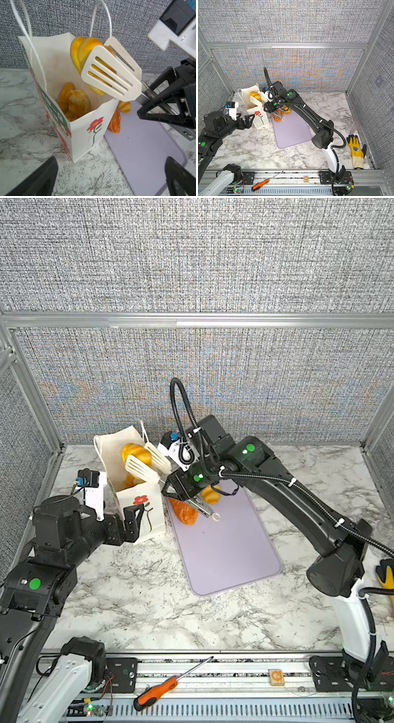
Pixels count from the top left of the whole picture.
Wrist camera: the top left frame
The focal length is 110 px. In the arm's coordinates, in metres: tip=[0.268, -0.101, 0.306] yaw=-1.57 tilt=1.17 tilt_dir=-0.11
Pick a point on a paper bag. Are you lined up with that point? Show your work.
Paper bag: at (84, 125)
Where the gripper would land if it went straight down: (84, 187)
Offset right in the image ~ -0.026 m
Offset up in the image ~ 0.065 m
Image right, in the arm's axes = (cos(yaw), sin(yaw)) = (cos(-1.57), sin(-1.57)) = (0.001, -1.000)
Image up, in the arm's axes = (-sin(yaw), cos(yaw)) = (1.000, 0.001)
Move = offset right * image right + offset up * image up = -0.026 * (0.001, -1.000) + 0.065 * (1.000, 0.001) = (0.065, 0.026) m
New position = tip + move = (0.268, -0.101) + (0.065, 0.026) = (0.333, -0.075) m
Distance to move = sqrt(0.065**2 + 0.026**2) = 0.070 m
Lined up (within 0.02 m)? 0.070 >= 0.02, so no
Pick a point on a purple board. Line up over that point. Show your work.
Purple board: at (143, 149)
Where the gripper would land if it went straight down: (84, 187)
Offset right in the image ~ 0.210 m
Offset up in the image ~ 0.112 m
Image right, in the arm's axes = (cos(yaw), sin(yaw)) = (cos(-1.57), sin(-1.57)) = (0.001, -1.000)
Image up, in the arm's axes = (-sin(yaw), cos(yaw)) = (1.000, 0.001)
Move = offset right * image right + offset up * image up = 0.210 * (0.001, -1.000) + 0.112 * (1.000, 0.001) = (0.112, -0.210) m
New position = tip + move = (0.268, -0.101) + (0.112, -0.210) = (0.380, -0.311) m
Distance to move = sqrt(0.112**2 + (-0.210)**2) = 0.238 m
Lined up to begin with (within 0.02 m)? 0.238 >= 0.02, so no
